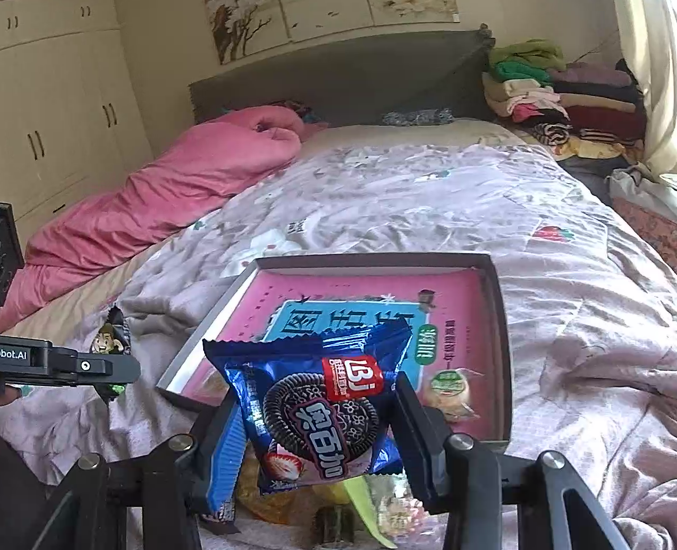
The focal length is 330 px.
From where this photo was taken, how far away is the small round wrapped snack at (448, 391) in metres? Reply in plain English. -> 0.212 m, roughly.
Report the depth value at the blue cookie packet at (321, 411). (in metres) Reply in plain English. -> Depth: 0.099 m.
Estimate the distance from the camera to the point at (501, 96). (in metres) Reply in plain English. -> The point at (501, 96) sits about 1.404 m away.
When you look at this picture and think about how far things are from the camera, which would you say is nearer, the small dark wrapped block at (334, 527) or the pink duvet at (168, 191)? Reply in plain English. -> The small dark wrapped block is closer to the camera.
how far apart the pink duvet at (168, 191) and the small round wrapped snack at (448, 391)
(in metres) Reply in plain English. -> Just about 0.798 m.
Does the camera see the point at (339, 411) from a shorter distance than the point at (343, 195)? -> yes
Estimate the camera's range to the point at (457, 352). (in metres) Reply in plain English. -> I'd estimate 0.271 m.
